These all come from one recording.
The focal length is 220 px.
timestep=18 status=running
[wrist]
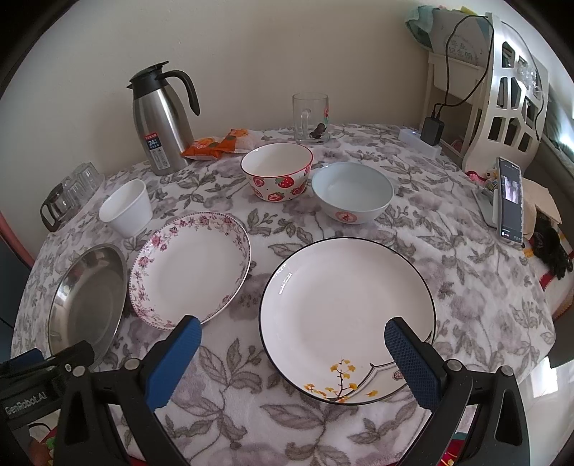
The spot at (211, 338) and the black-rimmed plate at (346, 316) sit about 150 mm from each other.
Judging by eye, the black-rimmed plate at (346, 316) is 225 mm from the camera.
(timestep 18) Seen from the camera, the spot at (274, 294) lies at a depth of 226 mm.
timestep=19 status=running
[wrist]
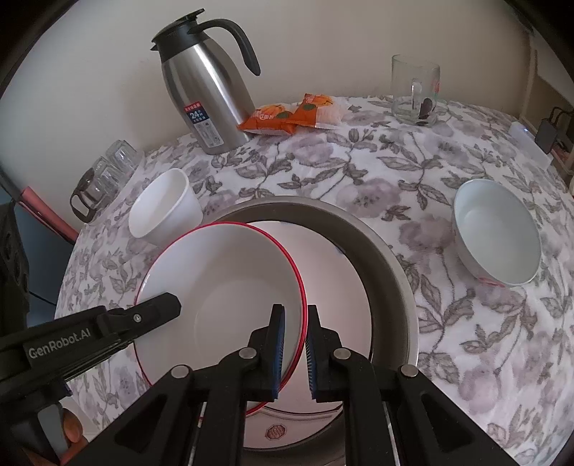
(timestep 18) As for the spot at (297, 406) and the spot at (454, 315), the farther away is the spot at (454, 315).
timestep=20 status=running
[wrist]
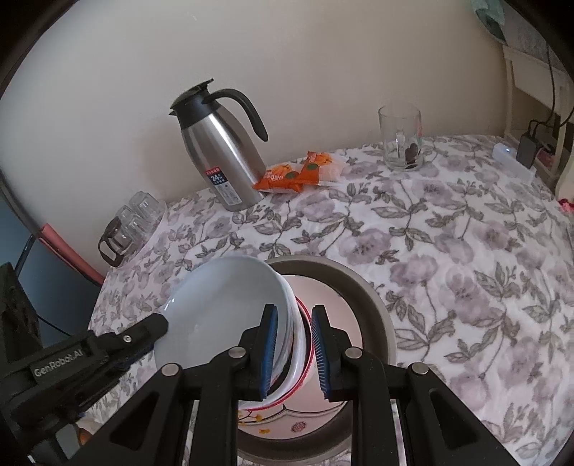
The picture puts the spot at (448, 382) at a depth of 163 mm.
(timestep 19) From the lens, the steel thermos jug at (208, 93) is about 261 mm away.
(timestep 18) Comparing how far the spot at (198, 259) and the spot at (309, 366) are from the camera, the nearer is the spot at (309, 366).
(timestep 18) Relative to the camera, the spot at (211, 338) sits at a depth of 221 mm.
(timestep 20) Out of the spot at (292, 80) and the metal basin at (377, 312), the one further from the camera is the spot at (292, 80).
